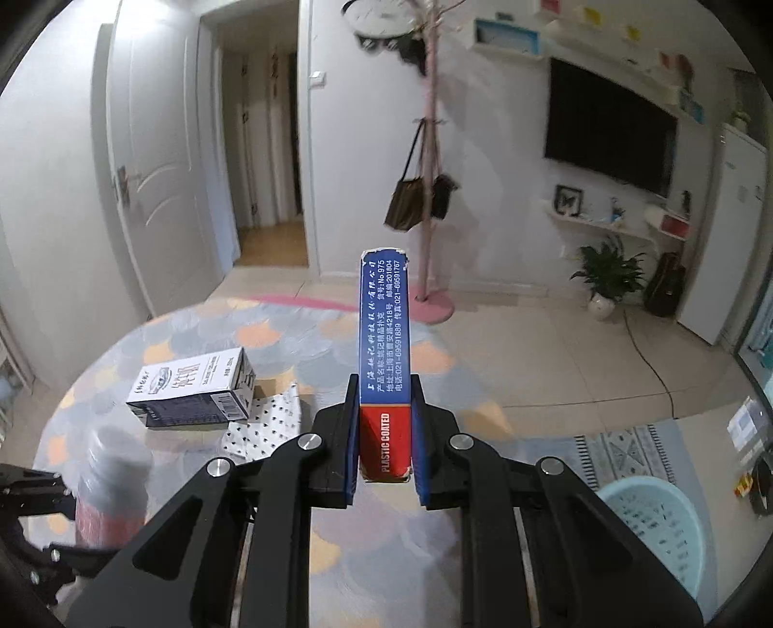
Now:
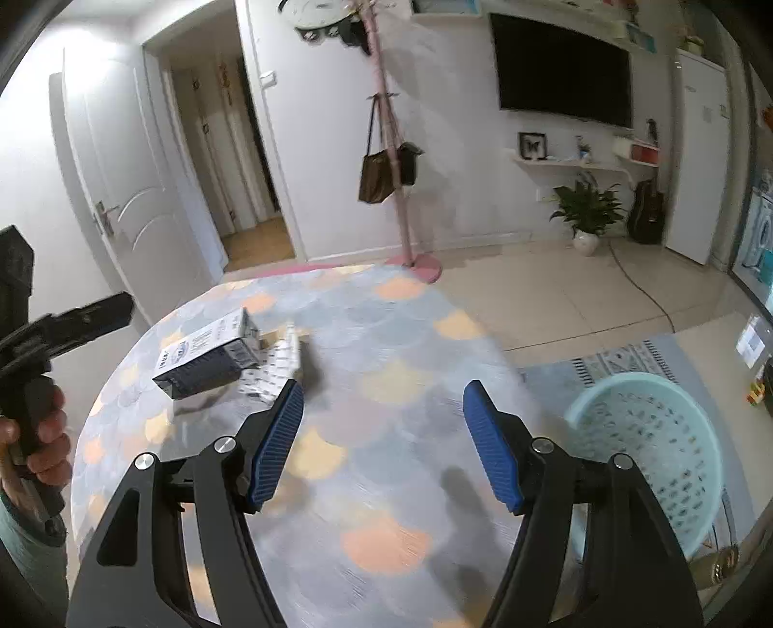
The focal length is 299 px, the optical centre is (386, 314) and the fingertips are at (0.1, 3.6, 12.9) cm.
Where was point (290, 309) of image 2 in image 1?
[295, 355]
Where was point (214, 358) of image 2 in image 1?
[197, 403]
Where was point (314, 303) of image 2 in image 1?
[324, 354]
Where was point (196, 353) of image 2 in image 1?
[178, 392]
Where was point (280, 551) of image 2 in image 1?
out of view
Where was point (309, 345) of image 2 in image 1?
[312, 407]
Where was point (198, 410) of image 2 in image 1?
[174, 451]
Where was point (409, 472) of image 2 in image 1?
[408, 585]
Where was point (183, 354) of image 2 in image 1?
[163, 385]
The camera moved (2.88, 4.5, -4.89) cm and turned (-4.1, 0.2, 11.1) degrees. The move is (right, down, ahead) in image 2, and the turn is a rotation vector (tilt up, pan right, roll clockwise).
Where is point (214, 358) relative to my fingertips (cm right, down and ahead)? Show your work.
Match in image 1: (197, 403)
Lens distortion: too large to triangulate
Depth ≈ 26.0 cm
Right of the camera ≈ -17.1 cm
Down from the camera ≈ 4.4 cm
Offset = (right, down, depth) - fingertips = (-17.1, 4.4, 26.0) - (0.1, 3.6, 12.9) = (-17.2, 0.8, 13.1) cm
If I closed now, would that point be between the fingertips? no
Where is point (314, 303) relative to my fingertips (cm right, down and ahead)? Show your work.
Match in image 1: (324, 354)
Lens distortion: small
Corrected for the turn = (324, 354) rotated by (4.1, -0.2, -11.1) degrees = (330, 344)
Parallax in y = 344 - 303 = 41 px
Pixels from centre = 344 - 314 = 30 px
Depth = (focal length × move down - pixels from centre × move ahead) / parallax = (299 × 4.5 - 30 × (-4.89)) / 41 = (1345.5 - (-146.7)) / 41 = 1492.2 / 41 = 36.4 cm
Right of the camera ≈ -9.0 cm
Down from the camera ≈ -1.4 cm
Offset = (right, down, depth) - fingertips = (-9.0, -1.4, 36.4) - (0.1, 3.6, 12.9) = (-9.1, -5.0, 23.5) cm
If I closed now, would that point be between the fingertips? no
